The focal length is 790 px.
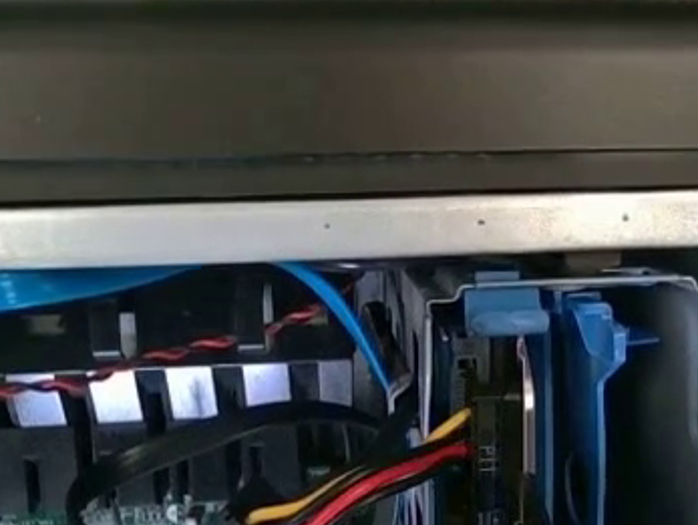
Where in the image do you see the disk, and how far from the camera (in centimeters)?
[530,401], 17.8 centimeters

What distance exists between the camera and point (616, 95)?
0.144 m

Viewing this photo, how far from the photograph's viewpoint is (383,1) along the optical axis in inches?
5.85

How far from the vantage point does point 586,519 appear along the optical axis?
20.2 centimetres

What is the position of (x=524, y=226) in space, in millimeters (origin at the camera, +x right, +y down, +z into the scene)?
(33, -7, 147)

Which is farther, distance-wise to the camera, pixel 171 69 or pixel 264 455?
pixel 264 455

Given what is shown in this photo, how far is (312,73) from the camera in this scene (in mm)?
143

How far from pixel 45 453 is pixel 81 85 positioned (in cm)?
12.6

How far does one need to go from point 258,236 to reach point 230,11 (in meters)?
0.041

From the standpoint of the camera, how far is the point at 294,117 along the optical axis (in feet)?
0.470

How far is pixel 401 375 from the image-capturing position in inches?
8.12

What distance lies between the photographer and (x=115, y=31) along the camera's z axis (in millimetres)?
143

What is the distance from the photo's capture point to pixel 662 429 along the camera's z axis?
0.680 ft

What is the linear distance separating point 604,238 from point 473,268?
0.035 m

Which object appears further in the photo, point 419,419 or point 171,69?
point 419,419

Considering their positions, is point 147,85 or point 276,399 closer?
point 147,85

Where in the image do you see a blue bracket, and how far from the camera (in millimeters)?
(588,391), 192 millimeters

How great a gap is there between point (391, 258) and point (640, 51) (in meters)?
0.061

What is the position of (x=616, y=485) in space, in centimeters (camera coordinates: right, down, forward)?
(7.8, 6.5, 22.2)
